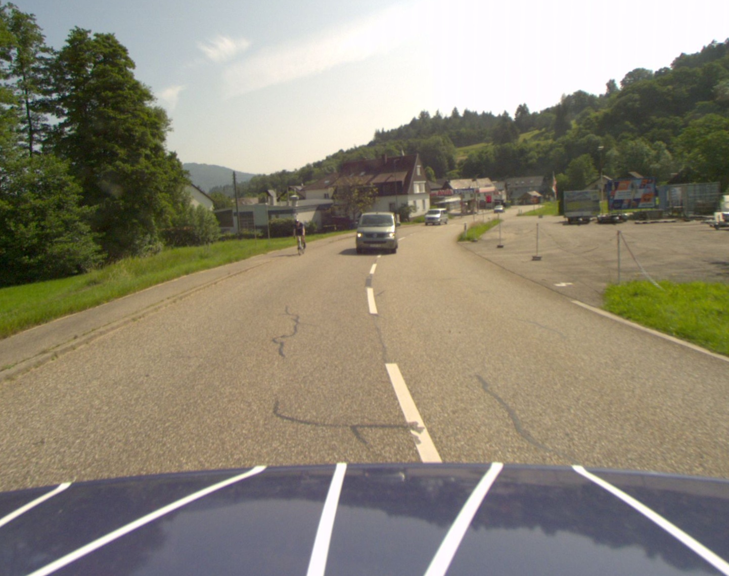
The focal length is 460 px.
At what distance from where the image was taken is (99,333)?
6.94 meters

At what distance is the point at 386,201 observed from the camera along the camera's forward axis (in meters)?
70.0

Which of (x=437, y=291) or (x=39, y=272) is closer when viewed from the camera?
(x=437, y=291)

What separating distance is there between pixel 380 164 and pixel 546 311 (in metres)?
67.0

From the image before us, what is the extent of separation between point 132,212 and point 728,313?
136 ft

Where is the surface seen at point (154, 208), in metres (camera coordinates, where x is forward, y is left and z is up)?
(37.57, 17.87, 6.75)

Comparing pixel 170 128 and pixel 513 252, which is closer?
pixel 513 252

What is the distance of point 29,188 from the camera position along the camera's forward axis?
3179cm

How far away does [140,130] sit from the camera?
37.6 metres

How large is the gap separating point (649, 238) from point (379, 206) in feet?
160

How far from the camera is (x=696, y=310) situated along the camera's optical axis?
26.9 ft

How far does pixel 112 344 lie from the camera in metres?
6.58

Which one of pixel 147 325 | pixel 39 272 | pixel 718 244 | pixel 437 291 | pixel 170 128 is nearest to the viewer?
pixel 147 325

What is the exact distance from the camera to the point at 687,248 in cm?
1975

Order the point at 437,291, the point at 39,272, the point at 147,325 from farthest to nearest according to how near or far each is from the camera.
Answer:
the point at 39,272, the point at 437,291, the point at 147,325

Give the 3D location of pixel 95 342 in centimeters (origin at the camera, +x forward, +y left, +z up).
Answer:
(637, 377, -74)

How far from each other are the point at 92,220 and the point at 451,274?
34.8 metres

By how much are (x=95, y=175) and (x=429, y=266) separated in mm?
32692

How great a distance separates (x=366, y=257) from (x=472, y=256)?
461 centimetres

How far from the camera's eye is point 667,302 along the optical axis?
29.3ft

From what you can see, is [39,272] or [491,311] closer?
[491,311]

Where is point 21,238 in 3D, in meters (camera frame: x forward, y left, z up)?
(29.26, 22.83, 3.29)

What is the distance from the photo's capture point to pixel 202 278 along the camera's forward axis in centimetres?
1354
